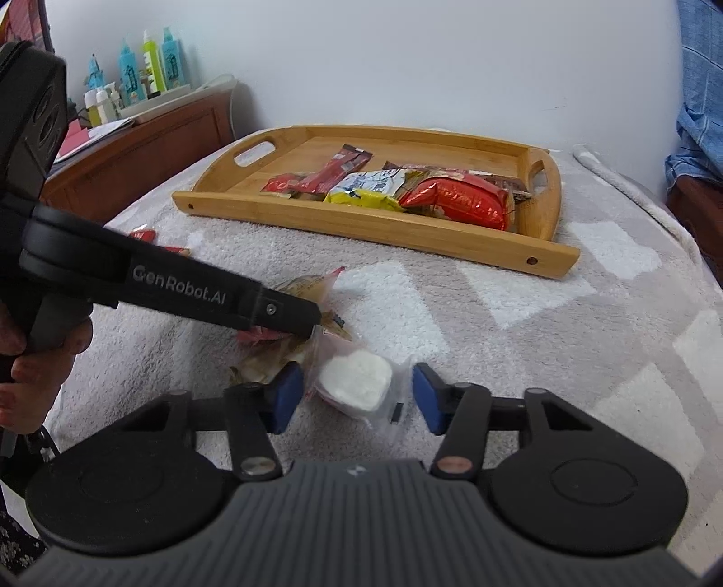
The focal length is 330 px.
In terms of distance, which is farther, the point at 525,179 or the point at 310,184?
the point at 525,179

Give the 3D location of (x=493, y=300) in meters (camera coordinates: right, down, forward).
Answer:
(0.086, 0.008, 0.202)

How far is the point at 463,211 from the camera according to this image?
22.7cm

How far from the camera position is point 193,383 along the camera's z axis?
180 mm

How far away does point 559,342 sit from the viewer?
17.3 centimetres

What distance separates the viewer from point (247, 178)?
36.8 centimetres

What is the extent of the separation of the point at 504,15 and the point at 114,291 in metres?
0.657

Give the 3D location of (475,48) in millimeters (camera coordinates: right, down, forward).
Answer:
(210, -428, 467)

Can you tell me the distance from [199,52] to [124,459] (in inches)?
37.66

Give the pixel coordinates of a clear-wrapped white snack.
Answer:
(355, 382)

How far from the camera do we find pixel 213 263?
0.853 ft

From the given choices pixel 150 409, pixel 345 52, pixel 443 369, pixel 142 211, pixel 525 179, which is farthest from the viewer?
pixel 345 52

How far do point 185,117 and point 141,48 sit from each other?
30.0 centimetres

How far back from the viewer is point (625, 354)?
0.159 meters

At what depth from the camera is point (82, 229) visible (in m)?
0.067

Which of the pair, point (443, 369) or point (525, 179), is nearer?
point (443, 369)

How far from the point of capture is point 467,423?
7.3 cm

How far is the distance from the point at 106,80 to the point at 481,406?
97.2 centimetres
